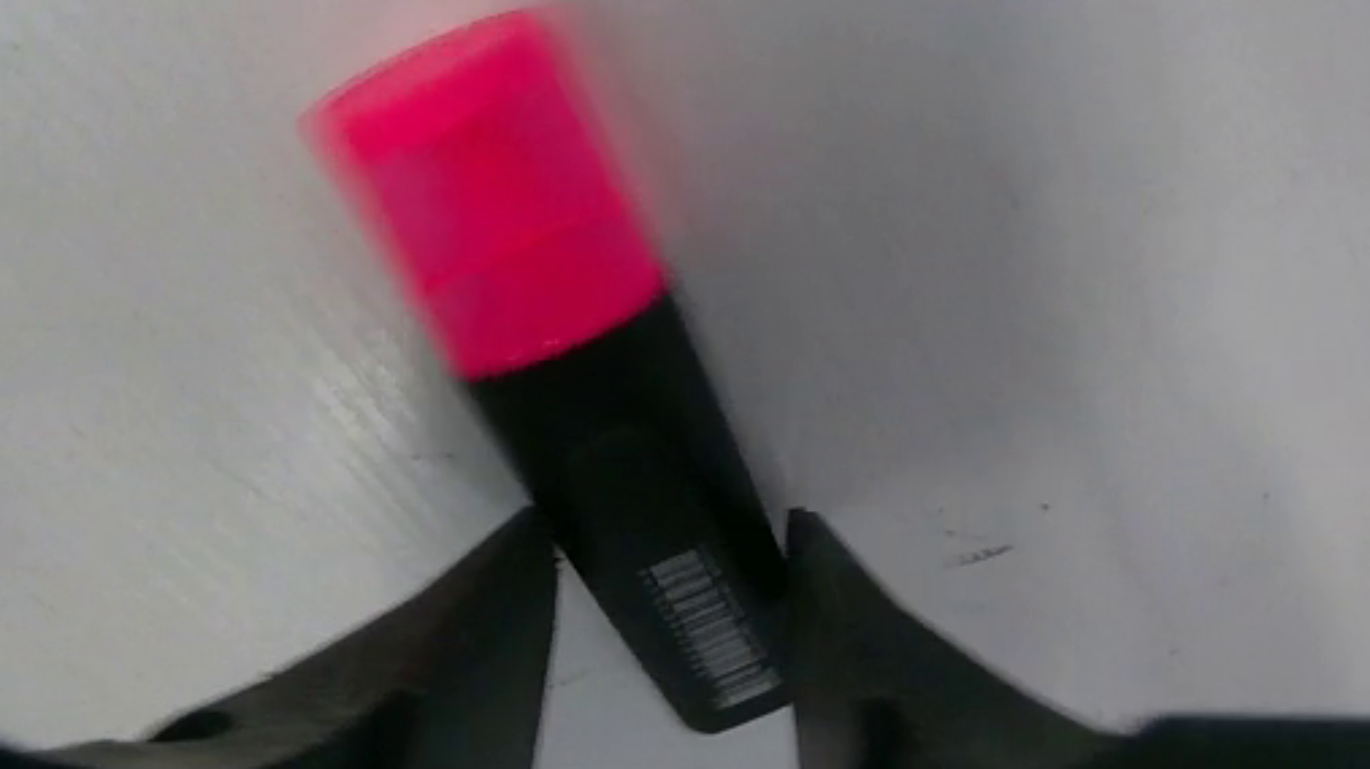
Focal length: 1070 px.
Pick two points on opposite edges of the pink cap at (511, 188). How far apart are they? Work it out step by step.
True span ≈ 2.6 cm
Endpoints: (389, 250), (605, 142)
Span in the image = √((605 - 389)² + (250 - 142)²) = 241 px
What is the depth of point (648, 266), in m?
0.121
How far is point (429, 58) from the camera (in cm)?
10.9
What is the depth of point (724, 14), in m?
0.115
